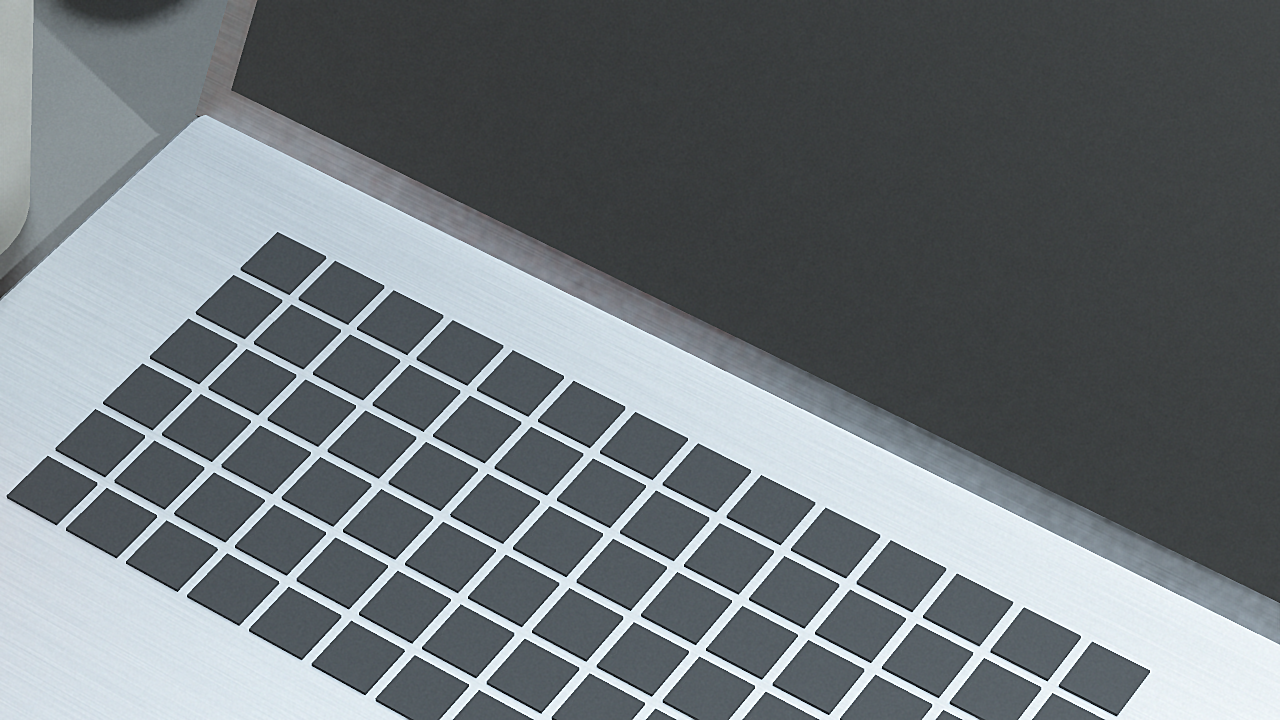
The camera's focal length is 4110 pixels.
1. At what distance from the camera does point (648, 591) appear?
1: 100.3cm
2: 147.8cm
1
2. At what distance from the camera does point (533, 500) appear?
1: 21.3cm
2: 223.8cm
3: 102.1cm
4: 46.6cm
3
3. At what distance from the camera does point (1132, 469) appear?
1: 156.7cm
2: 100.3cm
2
